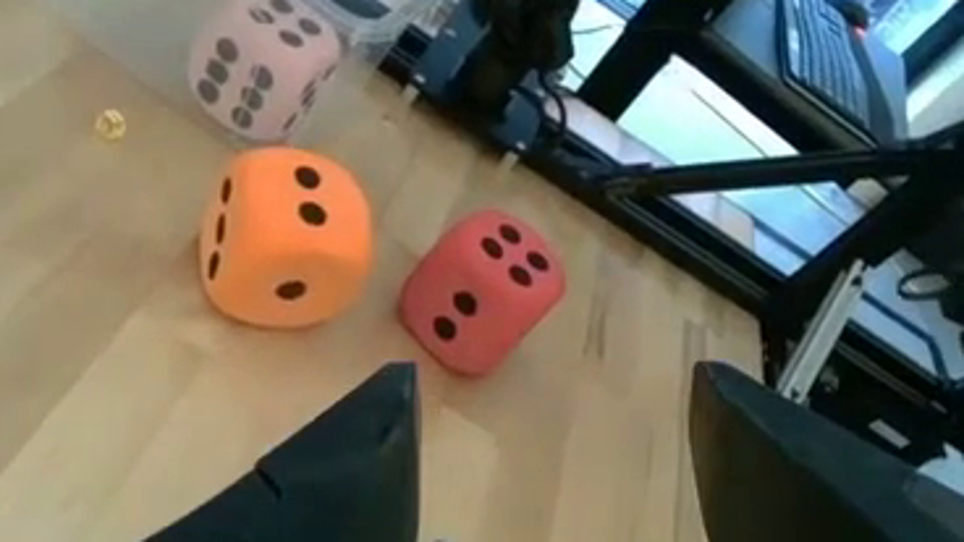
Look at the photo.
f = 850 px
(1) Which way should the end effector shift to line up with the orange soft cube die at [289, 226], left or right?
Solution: Left, no doubt.
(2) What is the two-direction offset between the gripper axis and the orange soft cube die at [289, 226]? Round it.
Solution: Move the gripper 0.11 m left and 0.09 m down.
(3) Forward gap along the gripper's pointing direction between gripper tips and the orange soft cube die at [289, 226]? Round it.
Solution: Close to 0.34 m.
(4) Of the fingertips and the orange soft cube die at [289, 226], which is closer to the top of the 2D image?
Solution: The orange soft cube die at [289, 226] is closer to the top edge than the fingertips.
